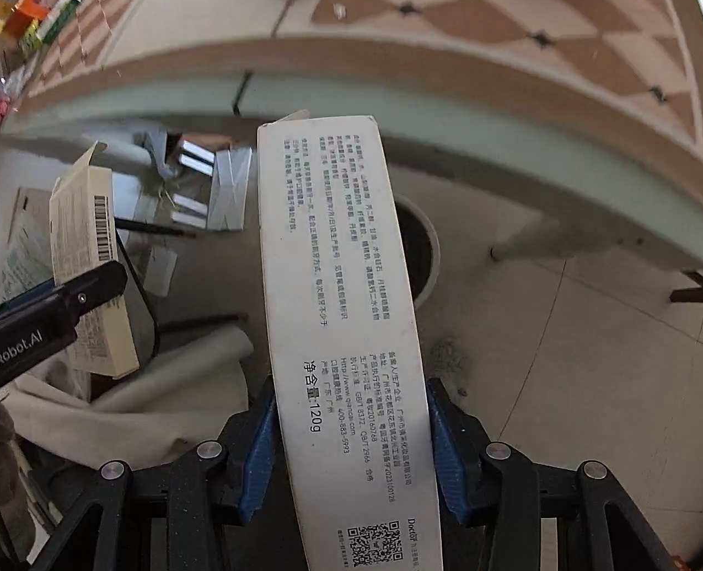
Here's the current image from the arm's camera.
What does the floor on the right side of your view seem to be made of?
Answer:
Pale tiles
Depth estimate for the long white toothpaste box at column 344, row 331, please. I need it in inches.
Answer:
3.9
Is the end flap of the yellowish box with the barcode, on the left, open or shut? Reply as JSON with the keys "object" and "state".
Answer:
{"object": "yellowish box with barcode", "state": "open"}
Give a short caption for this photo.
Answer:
Gripper holding a printed carton
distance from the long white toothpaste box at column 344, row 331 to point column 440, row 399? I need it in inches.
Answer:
1.4
